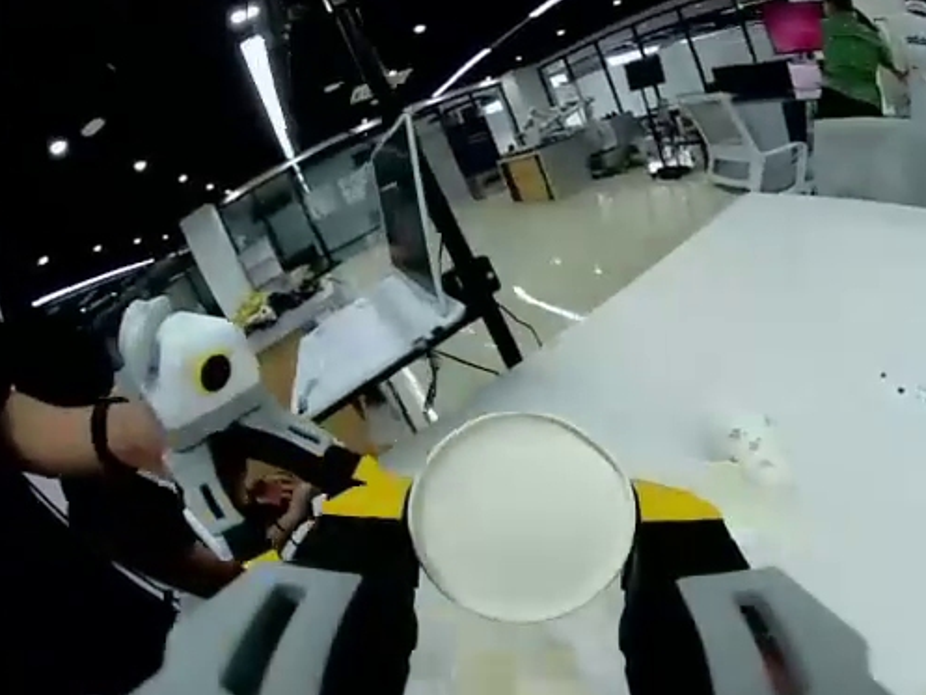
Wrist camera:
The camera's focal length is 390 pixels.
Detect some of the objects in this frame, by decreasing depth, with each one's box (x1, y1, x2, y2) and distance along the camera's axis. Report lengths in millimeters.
black object: [624, 54, 665, 91]; 3326 mm
black object: [710, 60, 794, 99]; 2991 mm
black object: [783, 101, 809, 143]; 2642 mm
computer monitor: [762, 0, 822, 54]; 1567 mm
white office chair: [678, 93, 809, 194]; 1534 mm
black object: [442, 255, 501, 304]; 633 mm
computer monitor: [371, 116, 445, 309]; 507 mm
black object: [199, 354, 231, 393]; 165 mm

